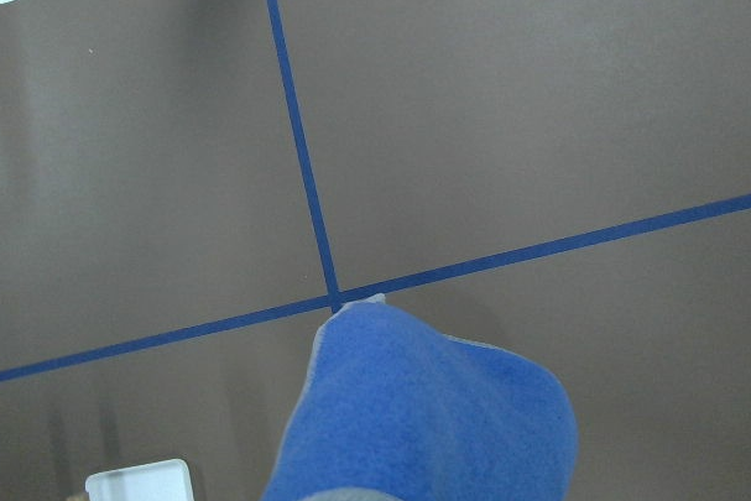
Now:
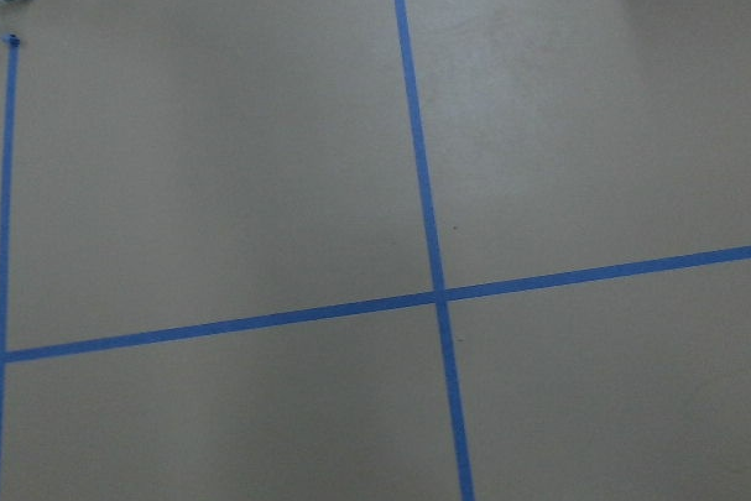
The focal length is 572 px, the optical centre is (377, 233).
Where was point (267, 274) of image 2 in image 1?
[620, 174]
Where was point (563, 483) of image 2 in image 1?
out of view
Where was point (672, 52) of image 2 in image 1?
out of view
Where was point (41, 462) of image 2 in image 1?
hidden
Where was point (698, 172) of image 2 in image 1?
out of view
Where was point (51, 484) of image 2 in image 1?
hidden
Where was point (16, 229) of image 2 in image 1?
[318, 165]
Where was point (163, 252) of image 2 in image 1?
[489, 167]
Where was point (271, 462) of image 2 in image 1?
[668, 379]
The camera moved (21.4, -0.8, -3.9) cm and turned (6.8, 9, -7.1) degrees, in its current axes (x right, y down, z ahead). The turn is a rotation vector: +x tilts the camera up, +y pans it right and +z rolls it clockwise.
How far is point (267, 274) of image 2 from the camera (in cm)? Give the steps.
In image 1: (620, 174)
Lens distortion: small
With the camera's turn undone = (620, 174) rotated by (-6.8, -9, 7.1) degrees = (520, 267)
Parallax in x = 520 - 267 = 253 px
Pixels from centre = 520 - 377 = 143 px
Depth = (focal length * move right - pixels from centre * move ahead) / parallax = (572 * 21.4 - 143 * (-3.9)) / 253 = (12240.8 - (-557.7)) / 253 = 12798.5 / 253 = 50.6 cm
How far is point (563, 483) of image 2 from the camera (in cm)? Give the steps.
In image 1: out of view, so can't triangulate
Depth: about 44.0 cm
